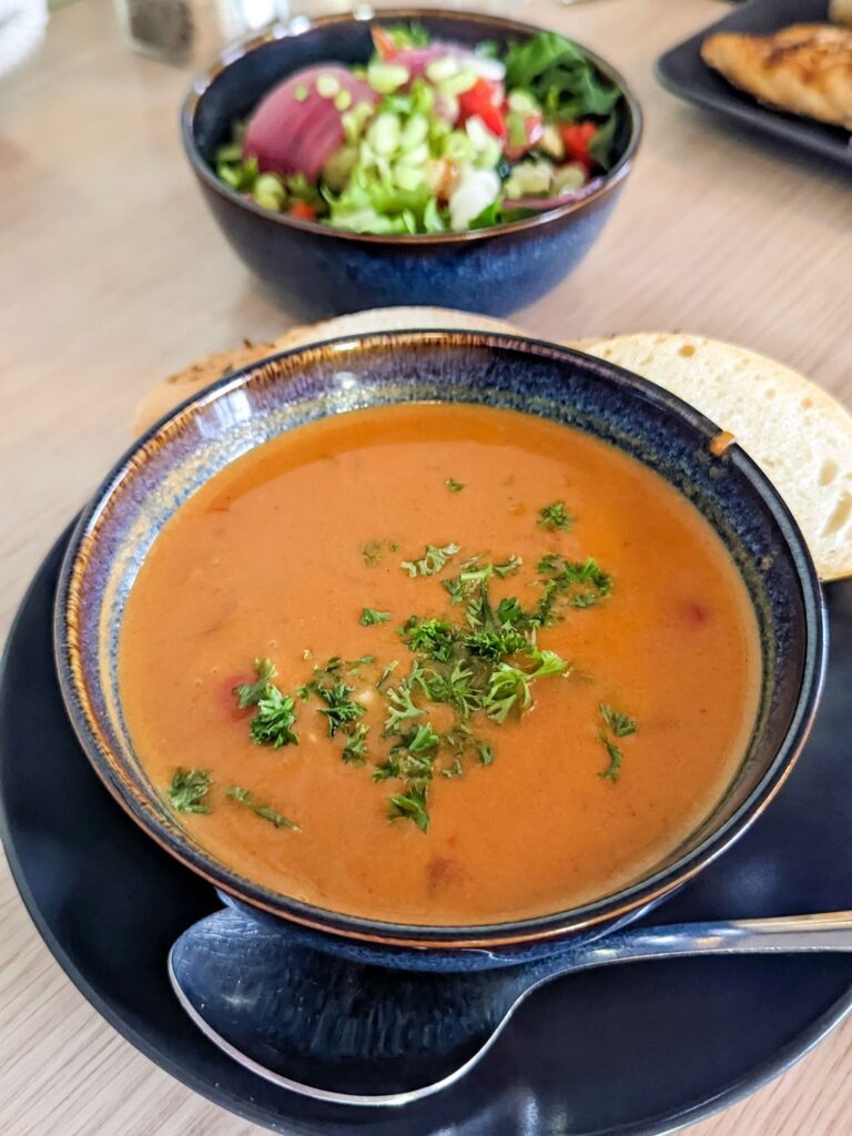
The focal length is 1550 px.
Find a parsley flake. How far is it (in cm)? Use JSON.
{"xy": [259, 808], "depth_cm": 30.5}
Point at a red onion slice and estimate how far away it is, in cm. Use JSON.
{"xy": [302, 122], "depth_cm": 44.7}
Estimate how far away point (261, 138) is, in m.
0.449
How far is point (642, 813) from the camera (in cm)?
30.3
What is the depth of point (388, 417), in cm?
37.2
